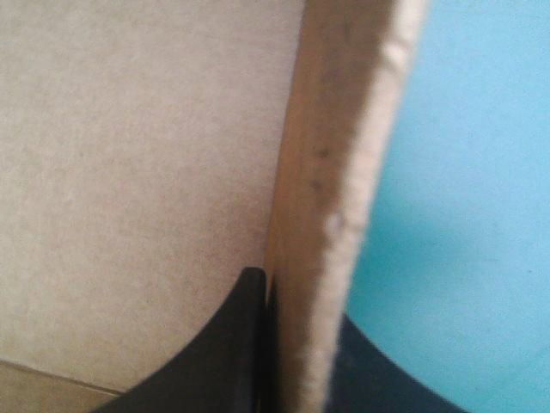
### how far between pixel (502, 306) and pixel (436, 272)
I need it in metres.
0.026 metres

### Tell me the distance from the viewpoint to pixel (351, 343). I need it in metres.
0.081 metres

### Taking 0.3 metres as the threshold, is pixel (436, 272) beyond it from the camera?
No

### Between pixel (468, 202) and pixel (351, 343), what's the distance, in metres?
0.093 metres

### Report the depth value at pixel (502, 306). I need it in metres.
0.154 metres

